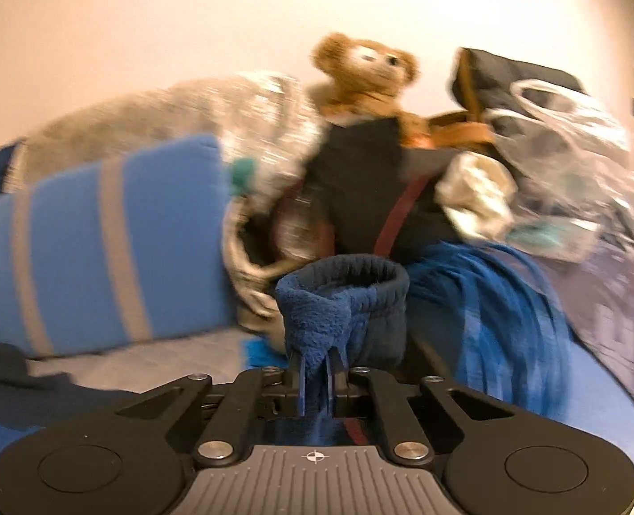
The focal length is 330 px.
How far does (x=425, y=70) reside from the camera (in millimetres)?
725

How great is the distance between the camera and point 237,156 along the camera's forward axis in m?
0.582

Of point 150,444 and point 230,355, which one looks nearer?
point 150,444

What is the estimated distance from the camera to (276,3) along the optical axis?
63.1 cm

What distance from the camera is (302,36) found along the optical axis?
666 millimetres

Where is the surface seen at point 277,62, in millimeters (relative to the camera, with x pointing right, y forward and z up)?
(-92, 679, 456)

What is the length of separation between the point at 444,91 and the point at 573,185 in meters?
0.480

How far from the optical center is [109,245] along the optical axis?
0.452 metres

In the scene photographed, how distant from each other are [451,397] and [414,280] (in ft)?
0.779

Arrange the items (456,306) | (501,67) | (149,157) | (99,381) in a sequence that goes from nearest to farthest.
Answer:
(456,306)
(99,381)
(149,157)
(501,67)

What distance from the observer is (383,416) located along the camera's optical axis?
0.222 feet

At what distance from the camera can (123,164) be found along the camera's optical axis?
472mm

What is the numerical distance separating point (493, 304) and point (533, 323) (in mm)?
38

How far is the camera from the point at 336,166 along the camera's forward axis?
1.405 feet

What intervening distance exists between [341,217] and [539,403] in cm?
28.8

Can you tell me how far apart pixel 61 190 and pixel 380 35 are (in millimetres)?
772

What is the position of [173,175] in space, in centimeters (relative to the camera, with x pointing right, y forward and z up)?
(-22.5, 48.0, 13.1)

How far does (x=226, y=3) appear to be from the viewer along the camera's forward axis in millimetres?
615

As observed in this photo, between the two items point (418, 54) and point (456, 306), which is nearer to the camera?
point (456, 306)

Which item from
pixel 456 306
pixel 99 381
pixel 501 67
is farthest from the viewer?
pixel 501 67

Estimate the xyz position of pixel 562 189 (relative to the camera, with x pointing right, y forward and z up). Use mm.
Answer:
(388, 417, 114)

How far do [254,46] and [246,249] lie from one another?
1.697 ft

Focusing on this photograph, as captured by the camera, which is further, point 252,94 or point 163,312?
point 252,94
